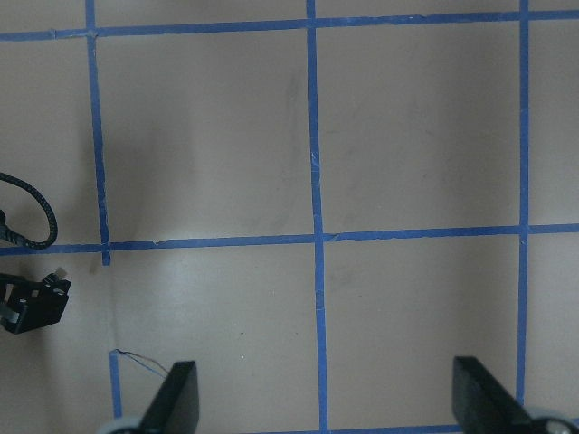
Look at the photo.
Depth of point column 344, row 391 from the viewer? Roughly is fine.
Maybe 51 cm.
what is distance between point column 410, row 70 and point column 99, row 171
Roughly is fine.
Somewhere around 37 cm.
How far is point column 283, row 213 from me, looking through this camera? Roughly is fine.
Estimated at 48 cm.
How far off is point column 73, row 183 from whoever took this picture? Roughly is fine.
Depth: 48 cm.
